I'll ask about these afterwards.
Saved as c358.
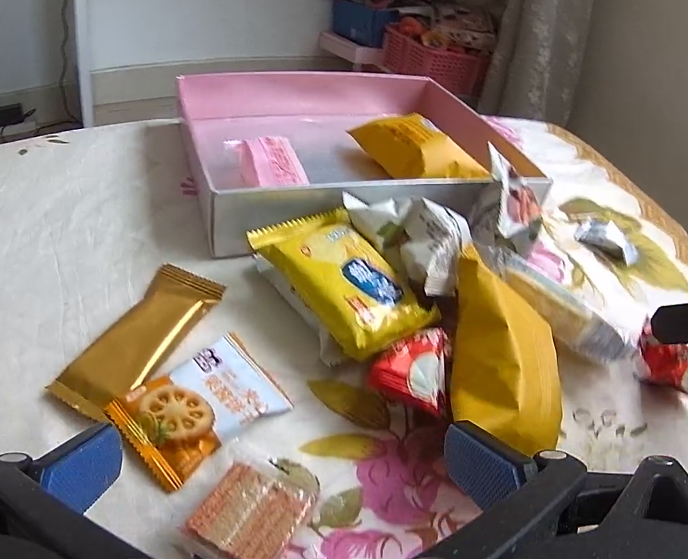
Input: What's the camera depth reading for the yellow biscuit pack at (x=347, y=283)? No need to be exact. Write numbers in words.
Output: two hundred forty-five millimetres
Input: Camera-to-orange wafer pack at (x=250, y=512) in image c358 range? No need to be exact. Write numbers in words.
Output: one hundred sixty-eight millimetres
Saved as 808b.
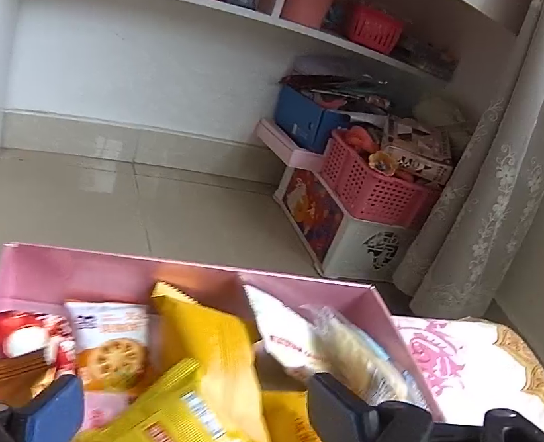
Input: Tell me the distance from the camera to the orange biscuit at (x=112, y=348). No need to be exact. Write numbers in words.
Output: two hundred fifty-eight millimetres
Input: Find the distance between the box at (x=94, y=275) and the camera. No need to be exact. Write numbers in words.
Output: two hundred eighty-four millimetres
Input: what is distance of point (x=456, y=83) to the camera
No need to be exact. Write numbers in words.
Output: one thousand eighty-seven millimetres
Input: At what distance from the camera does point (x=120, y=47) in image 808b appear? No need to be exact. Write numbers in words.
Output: one thousand fourteen millimetres
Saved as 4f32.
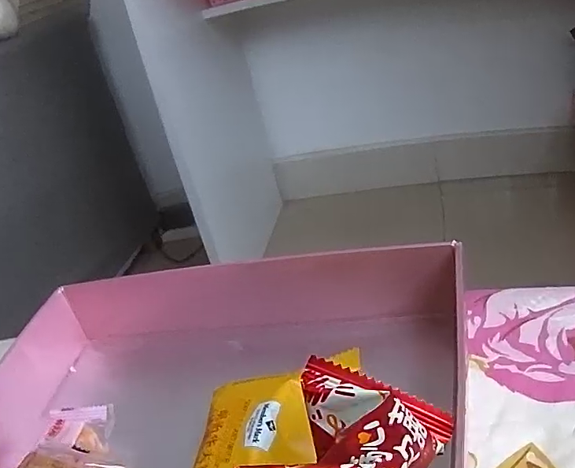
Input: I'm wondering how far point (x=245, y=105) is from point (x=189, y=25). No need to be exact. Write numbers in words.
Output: two hundred fifty-seven millimetres
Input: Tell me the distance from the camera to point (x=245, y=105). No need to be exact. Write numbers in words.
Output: one thousand ninety-four millimetres
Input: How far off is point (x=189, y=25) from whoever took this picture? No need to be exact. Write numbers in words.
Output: eight hundred sixty-one millimetres
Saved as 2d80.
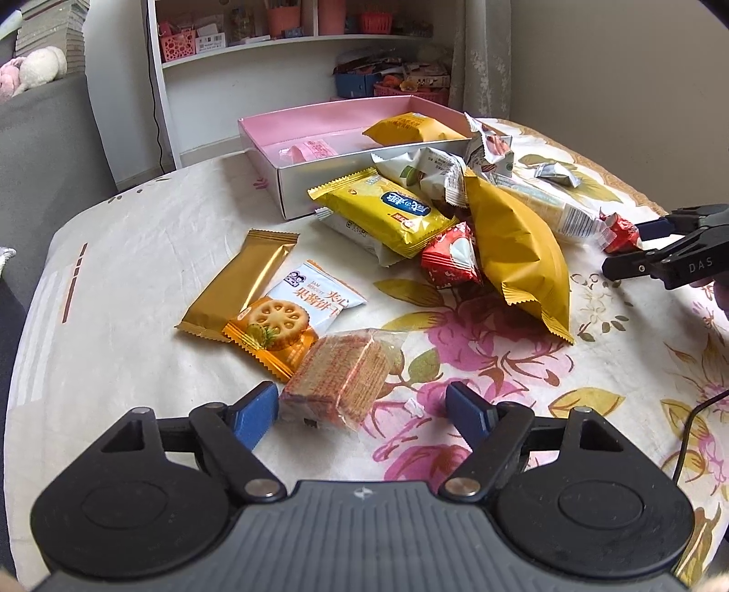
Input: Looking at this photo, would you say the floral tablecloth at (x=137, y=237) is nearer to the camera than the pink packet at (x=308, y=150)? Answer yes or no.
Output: yes
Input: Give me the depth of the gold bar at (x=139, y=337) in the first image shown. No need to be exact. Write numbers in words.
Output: two hundred twenty-nine millimetres
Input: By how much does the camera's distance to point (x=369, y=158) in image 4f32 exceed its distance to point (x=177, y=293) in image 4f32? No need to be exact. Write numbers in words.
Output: eight hundred forty-nine millimetres
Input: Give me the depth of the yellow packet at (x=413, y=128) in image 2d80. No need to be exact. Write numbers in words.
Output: three hundred ten millimetres
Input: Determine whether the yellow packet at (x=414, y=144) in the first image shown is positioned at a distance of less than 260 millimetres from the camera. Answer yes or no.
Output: no
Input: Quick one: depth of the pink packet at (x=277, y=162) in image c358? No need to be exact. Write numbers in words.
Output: three hundred twenty-nine millimetres
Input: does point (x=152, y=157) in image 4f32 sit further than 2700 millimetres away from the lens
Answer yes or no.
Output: no
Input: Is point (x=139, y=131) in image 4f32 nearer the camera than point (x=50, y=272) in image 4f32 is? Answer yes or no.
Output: no
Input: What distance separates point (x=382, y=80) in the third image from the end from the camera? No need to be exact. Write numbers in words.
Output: one thousand one hundred thirty-eight millimetres
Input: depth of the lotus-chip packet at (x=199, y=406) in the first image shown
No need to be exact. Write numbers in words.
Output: two hundred three millimetres
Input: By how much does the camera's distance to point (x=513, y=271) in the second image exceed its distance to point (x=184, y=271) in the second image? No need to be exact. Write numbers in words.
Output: six hundred ninety-five millimetres
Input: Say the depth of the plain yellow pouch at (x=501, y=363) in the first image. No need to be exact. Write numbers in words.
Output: two hundred eight millimetres
